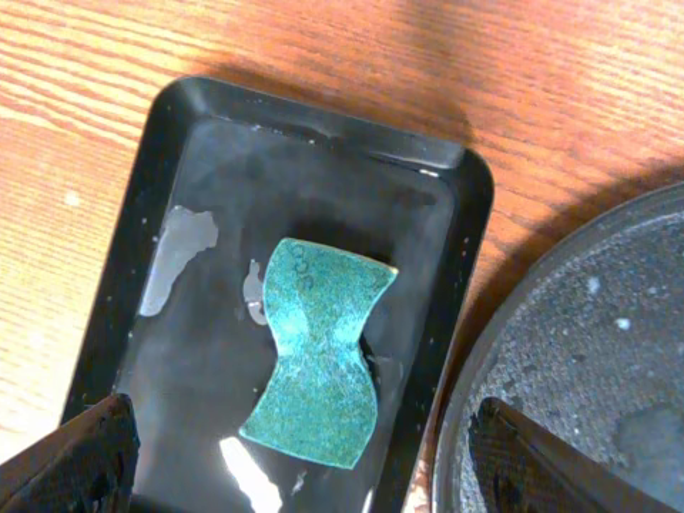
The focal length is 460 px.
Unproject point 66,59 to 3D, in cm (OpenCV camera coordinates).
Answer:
(-17.9, -12.8, 28.4)

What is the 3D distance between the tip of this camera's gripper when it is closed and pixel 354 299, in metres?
0.154

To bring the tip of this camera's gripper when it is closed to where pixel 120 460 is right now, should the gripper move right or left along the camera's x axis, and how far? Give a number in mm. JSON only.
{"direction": "left", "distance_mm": 35}

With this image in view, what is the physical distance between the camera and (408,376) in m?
0.276

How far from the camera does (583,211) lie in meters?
0.283

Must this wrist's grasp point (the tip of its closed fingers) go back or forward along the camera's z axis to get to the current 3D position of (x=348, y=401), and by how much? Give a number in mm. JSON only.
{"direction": "forward", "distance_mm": 152}

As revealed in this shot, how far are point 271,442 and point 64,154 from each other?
0.719 feet

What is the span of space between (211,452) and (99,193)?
17.6 centimetres

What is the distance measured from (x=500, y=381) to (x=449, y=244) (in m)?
0.084

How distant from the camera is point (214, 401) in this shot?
27.5 cm

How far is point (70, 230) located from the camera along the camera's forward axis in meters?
0.279

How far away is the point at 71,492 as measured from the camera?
0.069 meters

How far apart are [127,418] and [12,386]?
0.820 feet

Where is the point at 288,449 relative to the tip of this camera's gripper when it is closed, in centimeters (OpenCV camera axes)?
(-2.0, 7.0, 15.2)

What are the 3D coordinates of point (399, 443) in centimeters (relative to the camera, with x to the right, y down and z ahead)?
(3.3, 10.7, 26.8)

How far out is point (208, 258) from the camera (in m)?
0.278

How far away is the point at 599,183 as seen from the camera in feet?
0.928

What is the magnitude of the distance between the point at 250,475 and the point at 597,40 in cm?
33.3

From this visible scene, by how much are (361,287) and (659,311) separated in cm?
17.2

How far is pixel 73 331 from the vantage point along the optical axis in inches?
10.87

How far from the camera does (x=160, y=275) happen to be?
0.277 metres

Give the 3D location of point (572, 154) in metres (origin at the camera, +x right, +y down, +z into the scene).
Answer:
(0.135, -0.060, 0.284)
